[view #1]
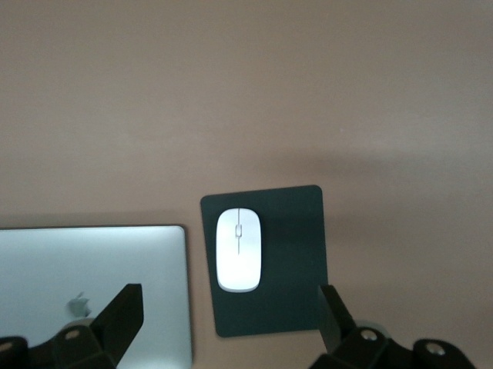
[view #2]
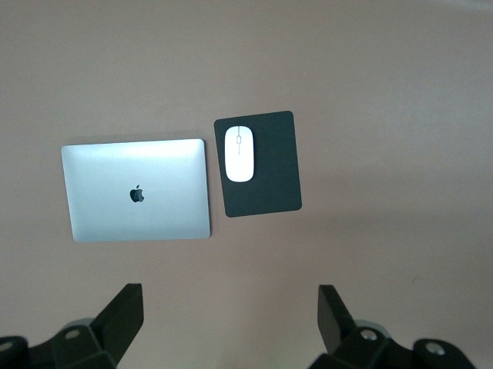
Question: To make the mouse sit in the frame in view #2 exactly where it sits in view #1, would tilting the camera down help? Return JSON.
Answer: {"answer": "no"}

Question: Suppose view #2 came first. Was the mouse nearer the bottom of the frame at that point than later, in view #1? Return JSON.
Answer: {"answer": "no"}

